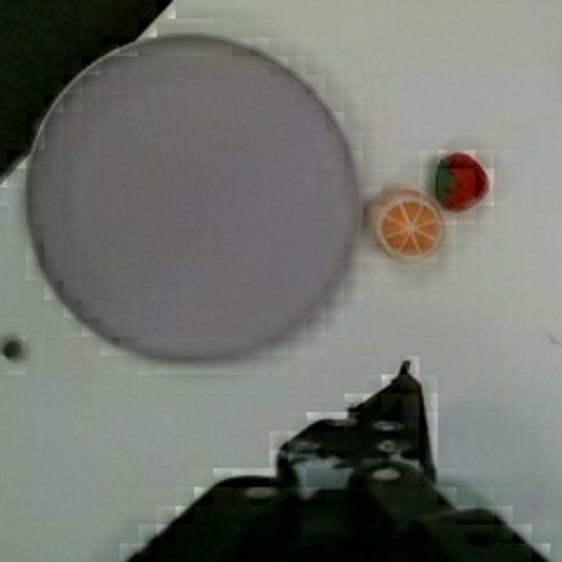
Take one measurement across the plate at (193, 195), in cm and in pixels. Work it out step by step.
True size ≈ 23.3 cm
Edges: (194, 36), (194, 359)
Size in pixels = 359 − 36 = 323 px
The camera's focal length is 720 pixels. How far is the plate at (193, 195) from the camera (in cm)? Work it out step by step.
Distance from the camera = focal length × true size ÷ size in pixels = 720 × 23.3 ÷ 323 = 51.9 cm
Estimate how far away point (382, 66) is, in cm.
54.6
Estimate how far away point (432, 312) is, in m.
0.543
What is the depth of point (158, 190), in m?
0.523
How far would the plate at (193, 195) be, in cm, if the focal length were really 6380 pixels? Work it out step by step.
Distance from the camera = focal length × true size ÷ size in pixels = 6380 × 23.3 ÷ 323 = 460.2 cm
